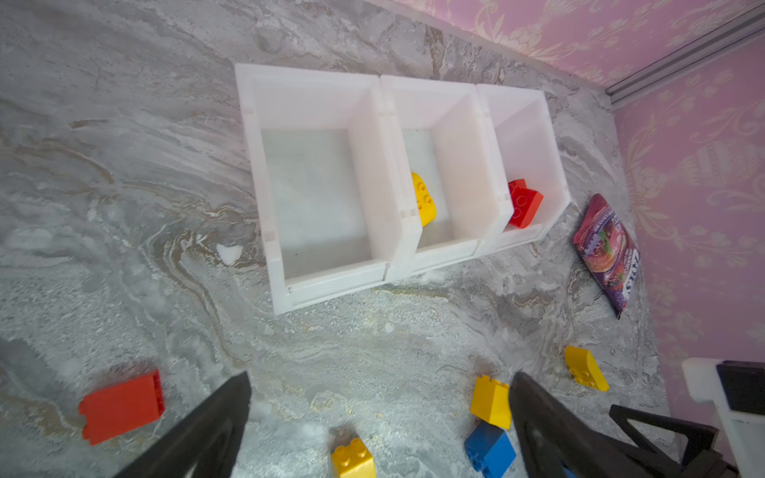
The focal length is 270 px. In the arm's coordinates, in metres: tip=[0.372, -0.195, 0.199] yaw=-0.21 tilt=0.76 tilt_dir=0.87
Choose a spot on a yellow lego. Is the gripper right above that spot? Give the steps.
Yellow lego: at (490, 407)
Where the gripper would land: (296, 325)
Error right in the picture ~ 0.213 m
Error up in the picture ~ -0.092 m
Picture right, in the arm's axes = (cos(yaw), sin(yaw)) = (cos(-0.21), sin(-0.21)) = (0.978, -0.208)
Picture up, in the arm's axes = (-sin(yaw), cos(yaw)) = (0.208, 0.978)
Move = error right * picture right + error up * picture up = 0.213 * (0.978, -0.208) + (-0.092) * (0.208, 0.978) = (0.189, -0.134) m
New position = tip + move = (0.372, -0.195) + (0.189, -0.134) = (0.561, -0.329) m
Length of the move = sqrt(0.189**2 + (-0.134)**2) = 0.232 m
Lined up (within 0.02 m)? 0.232 >= 0.02, so no
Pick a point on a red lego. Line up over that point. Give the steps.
Red lego: at (527, 198)
Where the gripper would land: (296, 325)
Error right in the picture ~ 0.271 m
Error up in the picture ~ 0.140 m
Picture right, in the arm's axes = (cos(yaw), sin(yaw)) = (cos(-0.21), sin(-0.21)) = (0.978, -0.208)
Picture up, in the arm's axes = (-sin(yaw), cos(yaw)) = (0.208, 0.978)
Move = error right * picture right + error up * picture up = 0.271 * (0.978, -0.208) + 0.140 * (0.208, 0.978) = (0.294, 0.081) m
New position = tip + move = (0.372, -0.195) + (0.294, 0.081) = (0.666, -0.114) m
Length of the move = sqrt(0.294**2 + 0.081**2) = 0.305 m
Lined up before moving (within 0.02 m)? 0.305 >= 0.02, so no
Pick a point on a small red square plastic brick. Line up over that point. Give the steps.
Small red square plastic brick: at (118, 409)
Where the gripper would land: (296, 325)
Error right in the picture ~ -0.123 m
Error up in the picture ~ -0.047 m
Picture right, in the arm's axes = (cos(yaw), sin(yaw)) = (cos(-0.21), sin(-0.21)) = (0.978, -0.208)
Picture up, in the arm's axes = (-sin(yaw), cos(yaw)) = (0.208, 0.978)
Move = error right * picture right + error up * picture up = -0.123 * (0.978, -0.208) + (-0.047) * (0.208, 0.978) = (-0.130, -0.020) m
New position = tip + move = (0.372, -0.195) + (-0.130, -0.020) = (0.242, -0.215) m
Length of the move = sqrt((-0.130)**2 + (-0.020)**2) = 0.132 m
Lined up before moving (within 0.02 m)? 0.132 >= 0.02, so no
